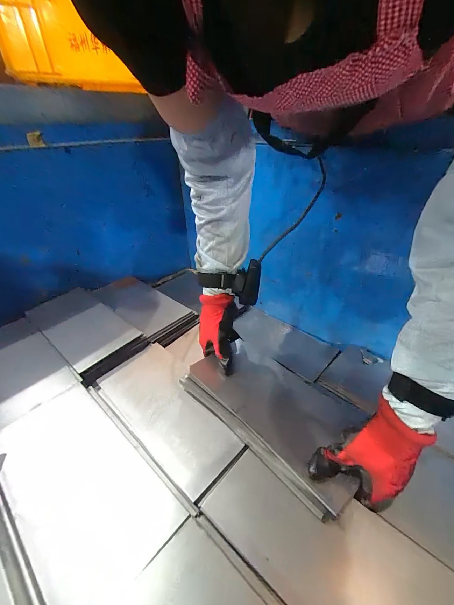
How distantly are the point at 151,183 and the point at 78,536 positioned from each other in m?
0.767

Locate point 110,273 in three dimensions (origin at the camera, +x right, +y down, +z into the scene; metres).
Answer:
(-0.306, -0.075, 0.720)

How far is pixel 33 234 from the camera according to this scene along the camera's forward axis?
0.585 metres

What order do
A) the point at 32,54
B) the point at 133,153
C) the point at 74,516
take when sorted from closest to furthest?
the point at 74,516 < the point at 32,54 < the point at 133,153

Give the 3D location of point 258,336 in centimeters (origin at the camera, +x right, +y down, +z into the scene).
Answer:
(7.9, 8.7, 66.2)

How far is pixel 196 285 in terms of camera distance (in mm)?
894

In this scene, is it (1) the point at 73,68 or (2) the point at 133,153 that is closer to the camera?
(1) the point at 73,68

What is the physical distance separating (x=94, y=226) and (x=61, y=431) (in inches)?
18.53

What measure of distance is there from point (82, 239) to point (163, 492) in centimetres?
59.1

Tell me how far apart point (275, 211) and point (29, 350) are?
1.770 ft

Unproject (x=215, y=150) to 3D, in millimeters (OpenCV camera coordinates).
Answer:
(-13, -180, 328)

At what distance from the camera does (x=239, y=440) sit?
346mm

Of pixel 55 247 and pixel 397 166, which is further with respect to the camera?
pixel 55 247

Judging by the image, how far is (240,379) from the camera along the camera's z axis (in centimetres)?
42.2

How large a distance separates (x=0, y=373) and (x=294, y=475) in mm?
478

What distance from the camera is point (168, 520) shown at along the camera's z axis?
0.461m

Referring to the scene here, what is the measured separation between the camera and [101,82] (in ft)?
2.043

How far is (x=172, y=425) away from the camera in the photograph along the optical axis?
0.376 meters

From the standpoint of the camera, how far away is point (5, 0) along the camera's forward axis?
511 mm

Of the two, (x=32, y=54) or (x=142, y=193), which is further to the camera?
(x=142, y=193)

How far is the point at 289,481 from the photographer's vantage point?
0.298 metres

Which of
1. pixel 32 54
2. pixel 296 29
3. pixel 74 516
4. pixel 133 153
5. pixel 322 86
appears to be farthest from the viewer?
pixel 133 153

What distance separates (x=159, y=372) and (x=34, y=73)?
631 millimetres
